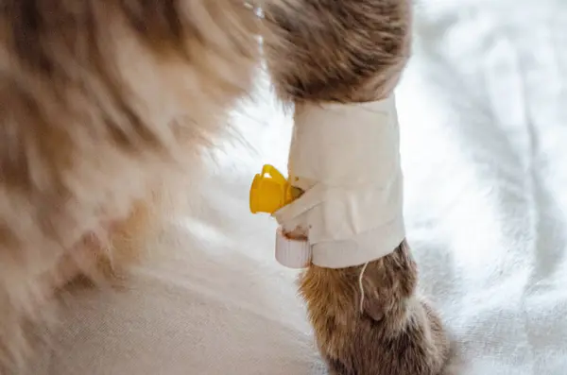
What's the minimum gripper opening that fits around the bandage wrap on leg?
33 millimeters.
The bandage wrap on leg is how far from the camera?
355 millimeters.
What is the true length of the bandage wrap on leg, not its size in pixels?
47 millimeters.
